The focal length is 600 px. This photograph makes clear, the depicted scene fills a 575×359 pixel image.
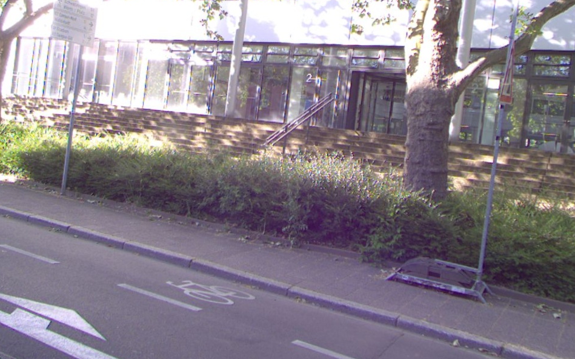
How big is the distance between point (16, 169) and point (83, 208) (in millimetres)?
3036

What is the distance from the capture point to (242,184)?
9.60 meters

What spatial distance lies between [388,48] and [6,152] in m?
14.3

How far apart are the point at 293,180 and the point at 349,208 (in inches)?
43.7

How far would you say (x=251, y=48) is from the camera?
29.9m

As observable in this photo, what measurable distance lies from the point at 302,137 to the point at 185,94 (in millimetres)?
9816

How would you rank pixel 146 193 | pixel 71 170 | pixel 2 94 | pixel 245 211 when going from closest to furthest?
pixel 245 211, pixel 146 193, pixel 71 170, pixel 2 94

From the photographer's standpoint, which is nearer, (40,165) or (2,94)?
(40,165)

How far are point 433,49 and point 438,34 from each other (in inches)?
8.7

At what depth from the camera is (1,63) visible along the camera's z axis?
529 inches

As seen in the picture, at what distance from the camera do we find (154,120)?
2071 centimetres

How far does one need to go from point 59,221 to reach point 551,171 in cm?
1133

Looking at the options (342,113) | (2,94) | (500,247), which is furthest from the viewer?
(342,113)

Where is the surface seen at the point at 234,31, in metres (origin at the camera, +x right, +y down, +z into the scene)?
(-2.27, -5.99, 24.78)

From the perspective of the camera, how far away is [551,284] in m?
7.58

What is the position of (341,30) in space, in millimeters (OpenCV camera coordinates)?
(2017, -5425, 22553)

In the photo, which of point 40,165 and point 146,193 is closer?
point 146,193

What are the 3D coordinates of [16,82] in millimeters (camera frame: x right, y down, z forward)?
(-14943, -5133, 31737)

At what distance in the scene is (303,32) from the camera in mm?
23293

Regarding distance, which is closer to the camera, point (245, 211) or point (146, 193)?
point (245, 211)

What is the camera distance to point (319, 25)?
75.5 ft

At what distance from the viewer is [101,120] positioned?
21431 mm

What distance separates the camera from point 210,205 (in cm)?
984
